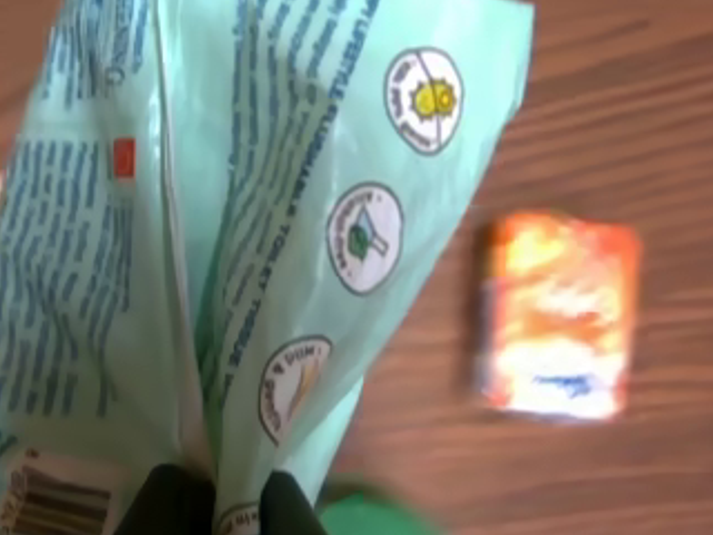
closer to camera (pixel (526,186) vs pixel (375,190)) - Pixel (375,190).
closer to camera (pixel (578,420) vs pixel (43,219)) - Pixel (43,219).
closer to camera (pixel (346,195) vs pixel (680,393)) - Pixel (346,195).
depth at pixel (651,295) - 0.34m.
true distance pixel (680,393) to pixel (346,195) - 0.29m.
